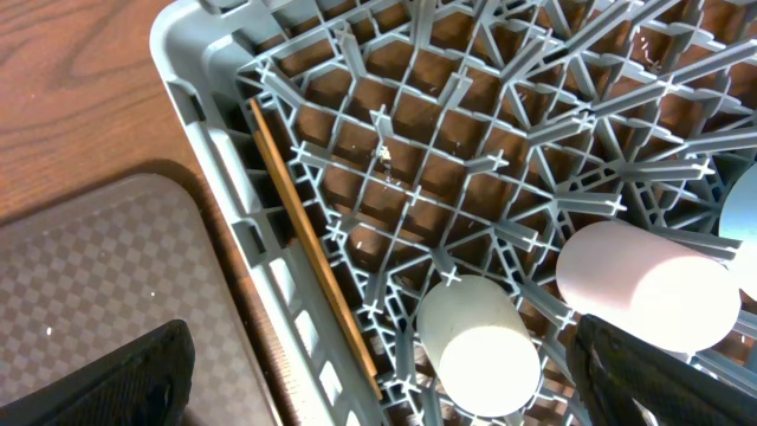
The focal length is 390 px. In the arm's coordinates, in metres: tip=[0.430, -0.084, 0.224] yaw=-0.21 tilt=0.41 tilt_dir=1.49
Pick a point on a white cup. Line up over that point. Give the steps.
White cup: at (481, 354)
Going straight down, the gripper lands at: (391, 248)
Offset right in the picture ≈ 0.054 m
Offset up in the picture ≈ -0.050 m
Picture right, in the arm's axes = (cos(yaw), sin(yaw)) = (cos(-0.21), sin(-0.21)) = (0.978, -0.208)
Picture up, in the arm's axes = (-sin(yaw), cos(yaw)) = (0.208, 0.978)
Move = offset right × picture right + offset up × picture up = 0.054 × (0.978, -0.208) + (-0.050) × (0.208, 0.978) = (0.042, -0.060) m
Goal = tip + move = (0.430, -0.084) + (0.042, -0.060) = (0.472, -0.144) m
Length of the move = √(0.042² + (-0.060)²) = 0.073 m
Lined up before the move (within 0.02 m)? 0.073 ≥ 0.02, so no
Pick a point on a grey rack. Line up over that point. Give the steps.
Grey rack: at (621, 167)
Going straight down, the gripper lands at: (391, 248)
Offset right in the picture ≈ 0.176 m
Offset up in the picture ≈ 0.065 m
Picture right, in the arm's axes = (cos(yaw), sin(yaw)) = (cos(-0.21), sin(-0.21)) = (0.978, -0.208)
Picture up, in the arm's axes = (-sin(yaw), cos(yaw)) = (0.208, 0.978)
Move = offset right × picture right + offset up × picture up = 0.176 × (0.978, -0.208) + 0.065 × (0.208, 0.978) = (0.186, 0.027) m
Goal = tip + move = (0.430, -0.084) + (0.186, 0.027) = (0.616, -0.057) m
Length of the move = √(0.186² + 0.027²) = 0.188 m
Lined up before the move (within 0.02 m)? 0.188 ≥ 0.02, so no
